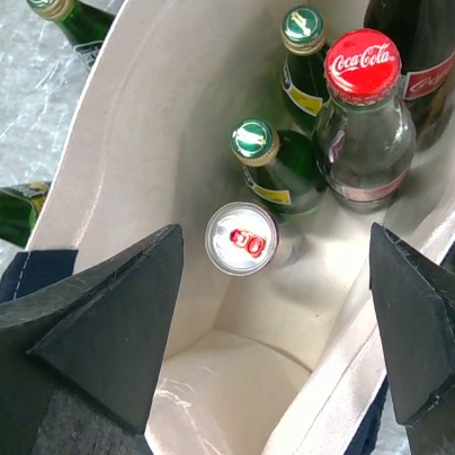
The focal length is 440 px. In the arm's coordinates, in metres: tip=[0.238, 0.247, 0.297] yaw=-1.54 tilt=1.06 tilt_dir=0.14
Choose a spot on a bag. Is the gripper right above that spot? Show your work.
Bag: at (274, 369)
Where the gripper would land: (342, 253)
Offset right in the picture ≈ -0.050 m
Offset up in the picture ≈ -0.094 m
Picture right, in the arm's axes = (cos(yaw), sin(yaw)) = (cos(-1.54), sin(-1.54)) = (0.031, -1.000)
Picture up, in the arm's axes = (-sin(yaw), cos(yaw)) = (1.000, 0.031)
Move = offset right * picture right + offset up * picture up = -0.050 * (0.031, -1.000) + (-0.094) * (1.000, 0.031) = (-0.096, 0.047) m
New position = tip + move = (0.238, 0.247) + (-0.096, 0.047) = (0.142, 0.294) m
Length of the move = sqrt((-0.096)^2 + 0.047^2) = 0.107 m
Lined up (within 0.02 m)? 0.107 >= 0.02, so no
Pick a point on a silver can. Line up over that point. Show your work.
Silver can: at (249, 241)
Where the gripper would land: (342, 253)
Offset right in the picture ≈ -0.053 m
Offset up in the picture ≈ 0.006 m
Picture right, in the arm's axes = (cos(yaw), sin(yaw)) = (cos(-1.54), sin(-1.54)) = (0.031, -1.000)
Picture up, in the arm's axes = (-sin(yaw), cos(yaw)) = (1.000, 0.031)
Move = offset right * picture right + offset up * picture up = -0.053 * (0.031, -1.000) + 0.006 * (1.000, 0.031) = (0.004, 0.053) m
New position = tip + move = (0.238, 0.247) + (0.004, 0.053) = (0.242, 0.300) m
Length of the move = sqrt(0.004^2 + 0.053^2) = 0.053 m
Already lined up (within 0.02 m)? 0.053 >= 0.02, so no
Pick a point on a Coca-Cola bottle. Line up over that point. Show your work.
Coca-Cola bottle: at (417, 5)
Where the gripper would land: (342, 253)
Offset right in the picture ≈ 0.059 m
Offset up in the picture ≈ 0.120 m
Picture right, in the arm's axes = (cos(yaw), sin(yaw)) = (cos(-1.54), sin(-1.54)) = (0.031, -1.000)
Picture up, in the arm's axes = (-sin(yaw), cos(yaw)) = (1.000, 0.031)
Move = offset right * picture right + offset up * picture up = 0.059 * (0.031, -1.000) + 0.120 * (1.000, 0.031) = (0.122, -0.055) m
New position = tip + move = (0.238, 0.247) + (0.122, -0.055) = (0.360, 0.192) m
Length of the move = sqrt(0.122^2 + (-0.055)^2) = 0.134 m
Already lined up (within 0.02 m)? 0.134 >= 0.02, so no
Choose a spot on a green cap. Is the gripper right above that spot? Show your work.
Green cap: at (304, 32)
Where the gripper would land: (342, 253)
Offset right in the picture ≈ -0.005 m
Offset up in the picture ≈ 0.128 m
Picture right, in the arm's axes = (cos(yaw), sin(yaw)) = (cos(-1.54), sin(-1.54)) = (0.031, -1.000)
Picture up, in the arm's axes = (-sin(yaw), cos(yaw)) = (1.000, 0.031)
Move = offset right * picture right + offset up * picture up = -0.005 * (0.031, -1.000) + 0.128 * (1.000, 0.031) = (0.128, 0.009) m
New position = tip + move = (0.238, 0.247) + (0.128, 0.009) = (0.366, 0.256) m
Length of the move = sqrt(0.128^2 + 0.009^2) = 0.128 m
Lined up (within 0.02 m)? 0.128 >= 0.02, so no
